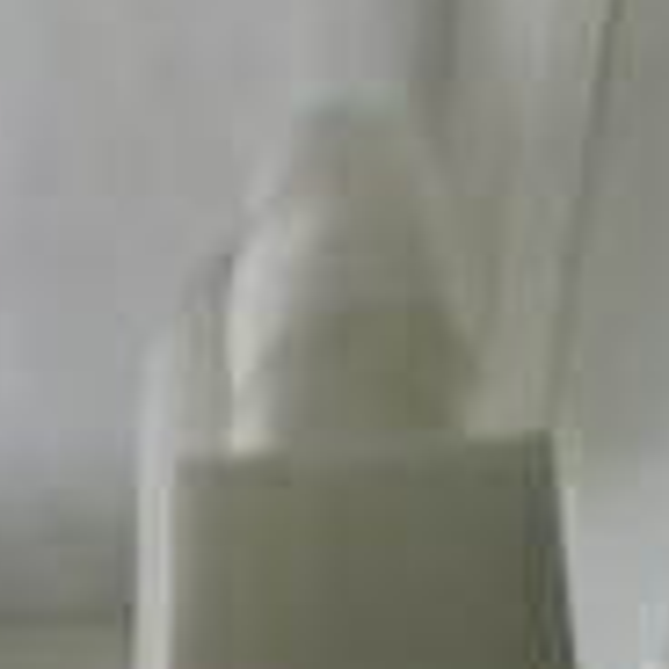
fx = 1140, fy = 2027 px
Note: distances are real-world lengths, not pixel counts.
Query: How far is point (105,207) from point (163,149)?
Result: 0.8 centimeters
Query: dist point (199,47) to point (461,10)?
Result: 2.8 centimeters
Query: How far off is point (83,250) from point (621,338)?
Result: 6.0 centimeters
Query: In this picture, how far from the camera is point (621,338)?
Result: 11.4 centimeters
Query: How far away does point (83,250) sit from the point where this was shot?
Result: 13.2 centimeters
